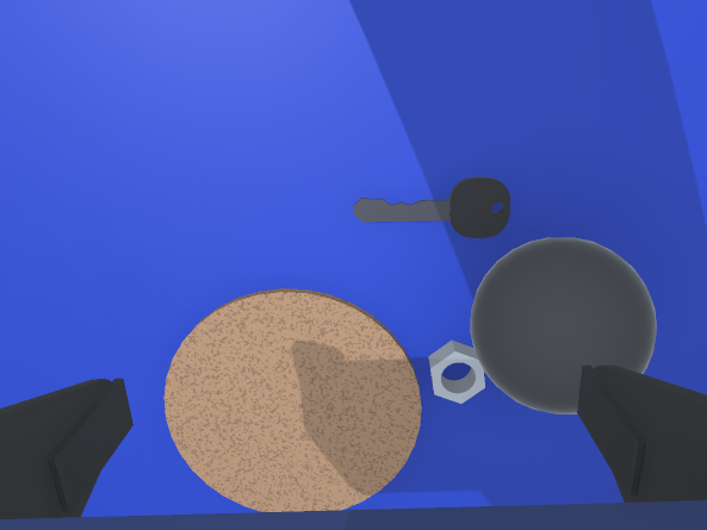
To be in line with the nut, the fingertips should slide 3.7 cm to the right.
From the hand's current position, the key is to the right.
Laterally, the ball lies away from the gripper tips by 5.5 cm to the right.
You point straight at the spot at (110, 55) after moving 8.1 cm to the left and 6.6 cm up.
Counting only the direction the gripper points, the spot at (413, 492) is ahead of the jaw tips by 9.4 cm.
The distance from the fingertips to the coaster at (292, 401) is 11.2 cm.
